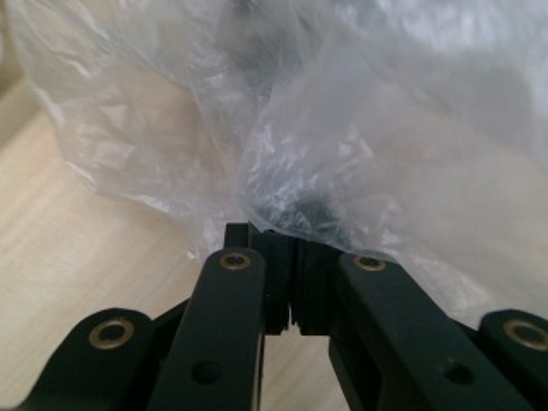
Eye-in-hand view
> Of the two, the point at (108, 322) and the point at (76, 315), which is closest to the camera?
The point at (108, 322).
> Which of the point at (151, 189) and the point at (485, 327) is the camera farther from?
The point at (151, 189).
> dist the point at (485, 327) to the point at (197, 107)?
~10.4 cm.
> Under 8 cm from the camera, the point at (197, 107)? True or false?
False.
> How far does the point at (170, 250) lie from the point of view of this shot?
~14.1 cm.
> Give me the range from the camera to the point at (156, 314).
~13.4 cm.
